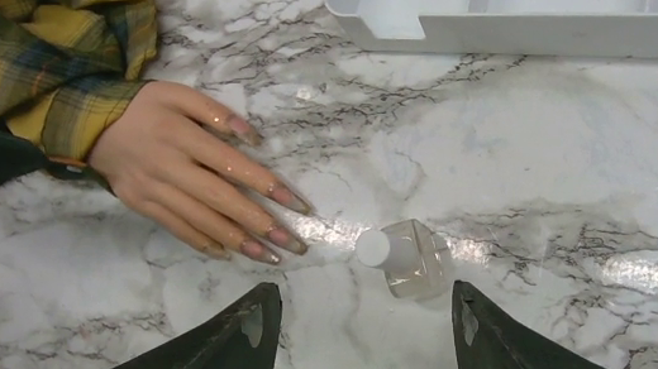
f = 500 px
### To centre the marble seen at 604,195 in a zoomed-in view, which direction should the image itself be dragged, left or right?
left

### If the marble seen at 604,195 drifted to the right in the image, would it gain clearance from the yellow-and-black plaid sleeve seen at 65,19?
yes

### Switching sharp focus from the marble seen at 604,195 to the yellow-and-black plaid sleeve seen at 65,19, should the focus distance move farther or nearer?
farther

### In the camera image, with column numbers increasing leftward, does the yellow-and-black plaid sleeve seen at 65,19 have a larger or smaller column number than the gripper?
larger

